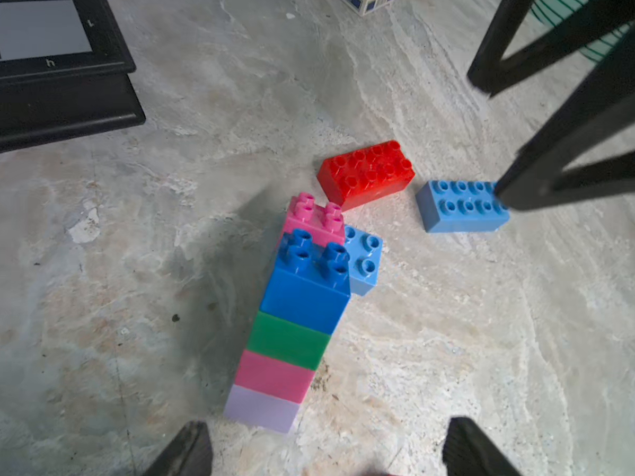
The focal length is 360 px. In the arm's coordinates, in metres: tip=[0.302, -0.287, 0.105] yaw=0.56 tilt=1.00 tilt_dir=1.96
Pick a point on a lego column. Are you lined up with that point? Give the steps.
Lego column: pixel (292, 331)
Where the gripper would land if it went straight down: (277, 440)
Offset right in the image ~ -0.004 m
Offset up in the image ~ 0.035 m
Image right, in the arm's axes = (cos(yaw), sin(yaw)) = (cos(0.56), sin(0.56)) = (0.847, 0.531)
Image up, in the arm's axes = (-sin(yaw), cos(yaw)) = (-0.531, 0.847)
Move = offset right * image right + offset up * image up = -0.004 * (0.847, 0.531) + 0.035 * (-0.531, 0.847) = (-0.022, 0.028) m
Goal = tip + move = (0.302, -0.287) + (-0.022, 0.028) = (0.280, -0.259) m
Length of the move = sqrt((-0.022)**2 + 0.028**2) = 0.036 m
Lined up (within 0.02 m)? 0.036 >= 0.02, so no
